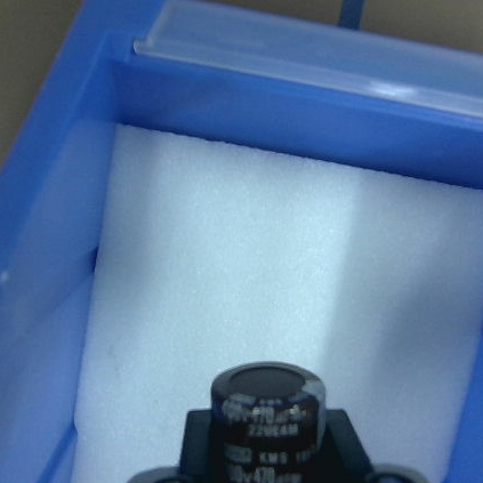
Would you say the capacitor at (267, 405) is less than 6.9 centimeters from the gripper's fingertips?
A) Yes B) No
A
